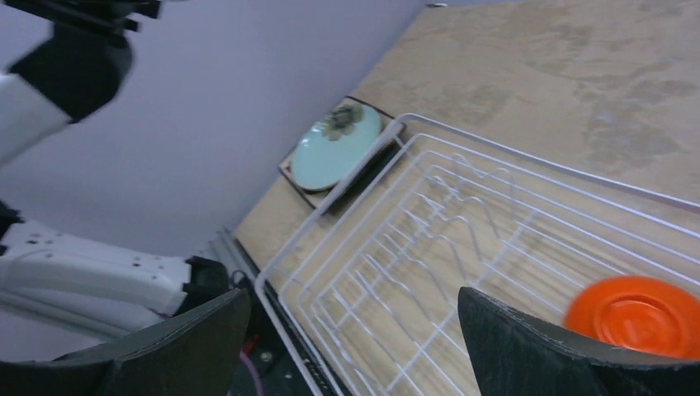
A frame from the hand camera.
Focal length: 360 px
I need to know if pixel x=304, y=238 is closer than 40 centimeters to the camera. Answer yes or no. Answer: No
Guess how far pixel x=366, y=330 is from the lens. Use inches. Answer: 18.3
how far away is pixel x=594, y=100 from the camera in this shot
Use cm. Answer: 46.3
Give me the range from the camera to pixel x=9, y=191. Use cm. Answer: 58.6
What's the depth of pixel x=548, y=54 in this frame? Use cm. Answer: 55.3
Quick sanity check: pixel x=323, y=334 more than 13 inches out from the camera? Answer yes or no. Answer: Yes
